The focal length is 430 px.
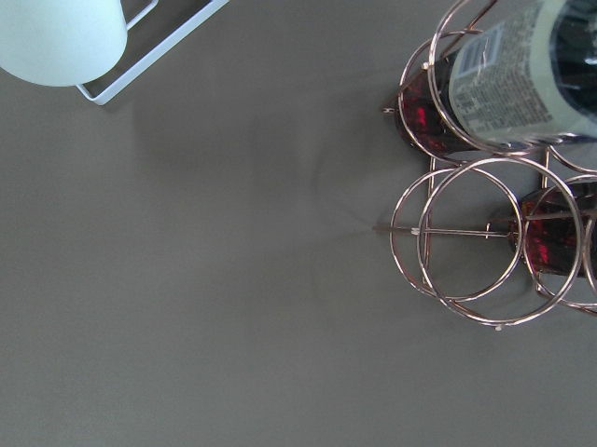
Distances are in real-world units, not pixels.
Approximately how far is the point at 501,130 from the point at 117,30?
0.225m

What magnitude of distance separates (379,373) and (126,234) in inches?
8.86

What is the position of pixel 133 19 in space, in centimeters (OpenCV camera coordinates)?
(-12.4, -15.5, 32.4)

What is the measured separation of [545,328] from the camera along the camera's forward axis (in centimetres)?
34.5

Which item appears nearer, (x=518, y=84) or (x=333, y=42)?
(x=518, y=84)

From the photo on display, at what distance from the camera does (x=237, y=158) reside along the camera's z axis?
0.333 metres

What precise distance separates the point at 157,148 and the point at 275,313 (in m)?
0.156

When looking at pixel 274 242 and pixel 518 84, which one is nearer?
pixel 518 84

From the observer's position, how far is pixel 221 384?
34.0 centimetres

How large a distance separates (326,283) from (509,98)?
0.189 m

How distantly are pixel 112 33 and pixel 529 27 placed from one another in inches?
8.70

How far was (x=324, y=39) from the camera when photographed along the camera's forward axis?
331 mm

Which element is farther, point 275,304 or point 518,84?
point 275,304

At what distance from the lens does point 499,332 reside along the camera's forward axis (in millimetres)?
344

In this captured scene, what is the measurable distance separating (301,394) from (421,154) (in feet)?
0.690

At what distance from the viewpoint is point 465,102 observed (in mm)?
234

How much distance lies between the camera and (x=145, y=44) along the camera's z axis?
1.072 ft

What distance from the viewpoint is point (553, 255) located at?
0.962 ft

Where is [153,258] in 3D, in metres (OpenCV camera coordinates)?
(-0.112, 0.025, 0.335)

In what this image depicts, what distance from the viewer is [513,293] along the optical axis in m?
0.343

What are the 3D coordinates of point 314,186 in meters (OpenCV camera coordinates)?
(0.012, -0.031, 0.336)
